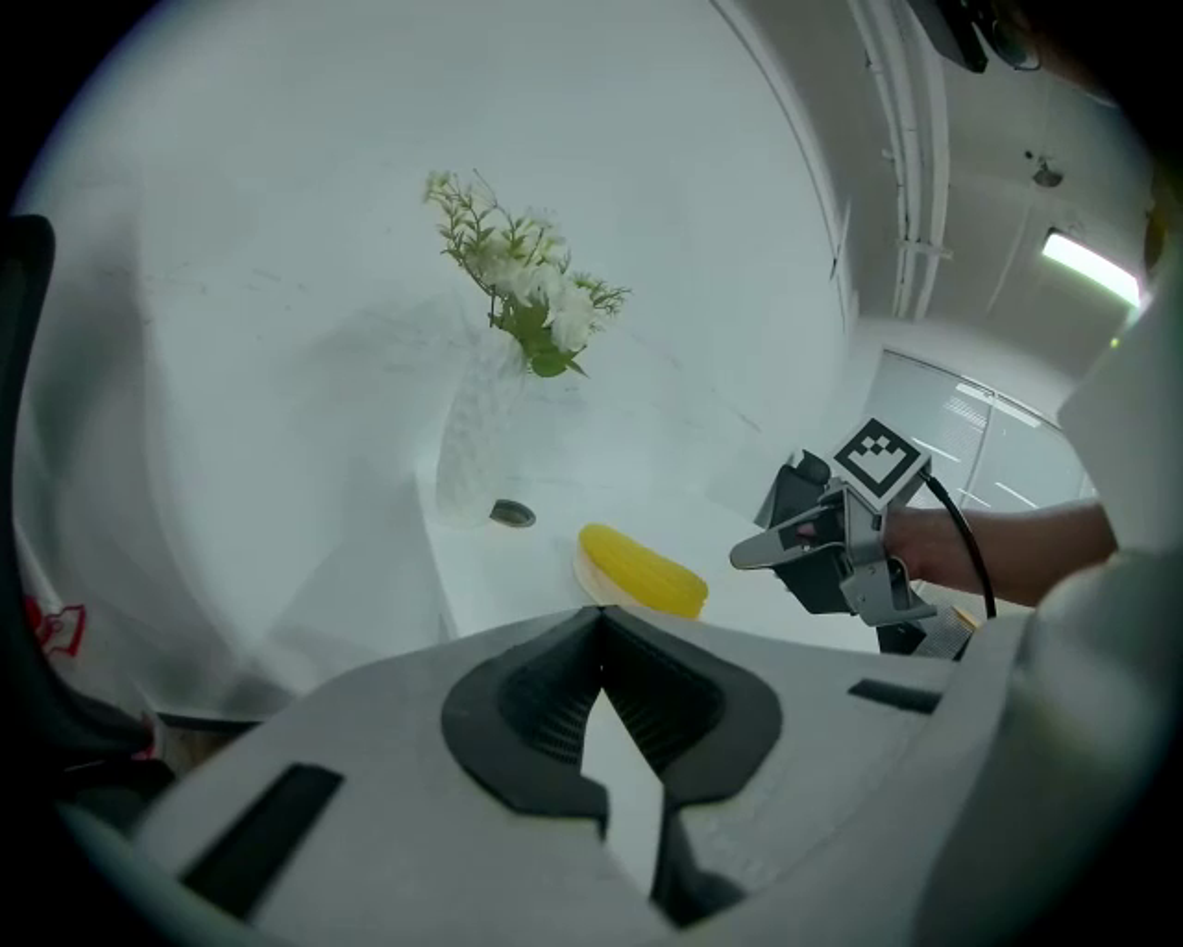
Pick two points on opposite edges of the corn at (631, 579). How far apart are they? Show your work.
Physical span ~ 14.6 cm
Opposite edges: (577, 550), (697, 616)
Span in pixels = sqrt((697 - 577)**2 + (616 - 550)**2) = 137 px
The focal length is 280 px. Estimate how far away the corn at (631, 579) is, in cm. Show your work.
Distance from the camera = focal length * physical span / span in pixels = 280 * 14.6 / 137 = 29.8 cm
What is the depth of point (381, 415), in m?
0.308
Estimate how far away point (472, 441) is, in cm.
25.4
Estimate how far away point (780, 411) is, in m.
1.140
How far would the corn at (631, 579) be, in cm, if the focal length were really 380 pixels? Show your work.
Distance from the camera = focal length * physical span / span in pixels = 380 * 14.6 / 137 = 40.5 cm
